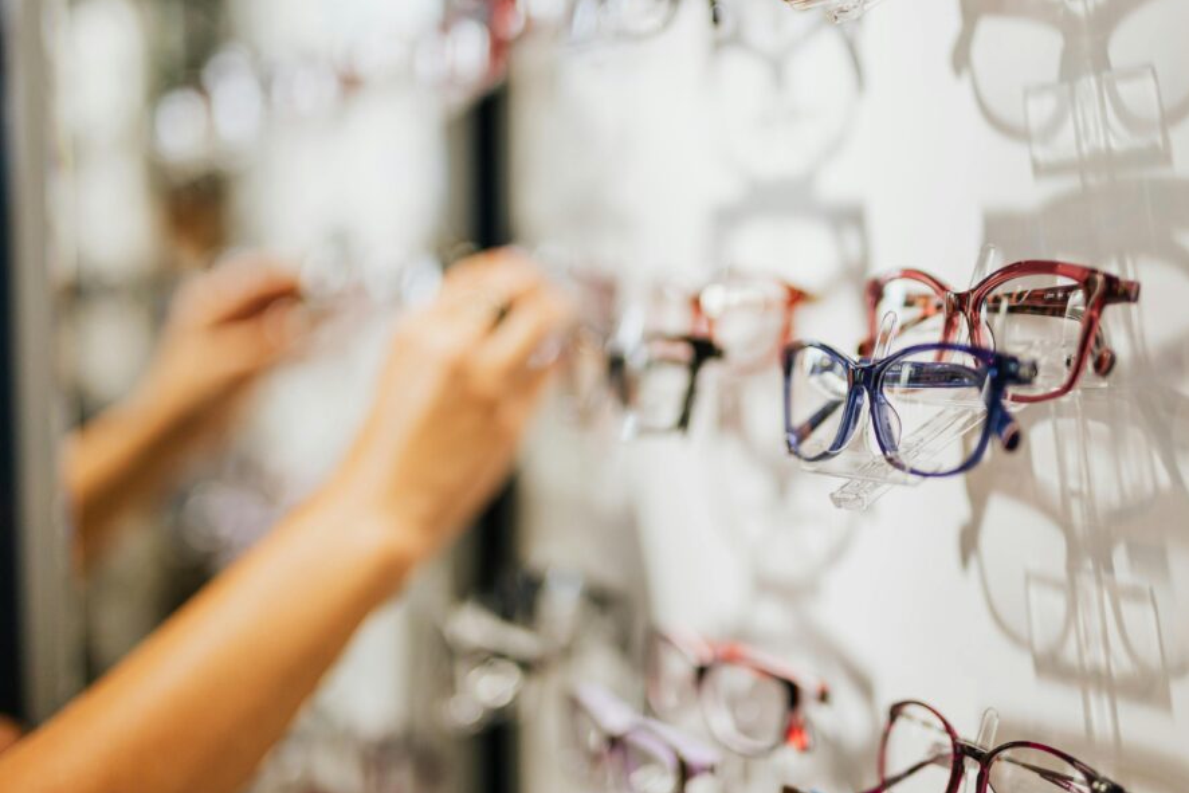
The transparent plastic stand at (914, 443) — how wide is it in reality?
Around 41 millimetres across.
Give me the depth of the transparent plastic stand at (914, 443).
678 millimetres from the camera.
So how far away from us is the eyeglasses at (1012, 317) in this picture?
About 663 millimetres.
